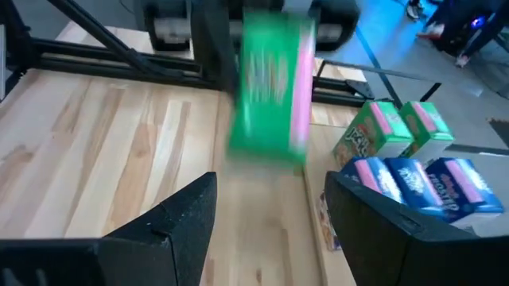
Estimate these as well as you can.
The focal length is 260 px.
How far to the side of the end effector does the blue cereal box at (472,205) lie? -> 23.0cm right.
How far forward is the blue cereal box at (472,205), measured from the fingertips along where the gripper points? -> 14.2cm.
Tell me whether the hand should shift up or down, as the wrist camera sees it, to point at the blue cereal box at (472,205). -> Down.
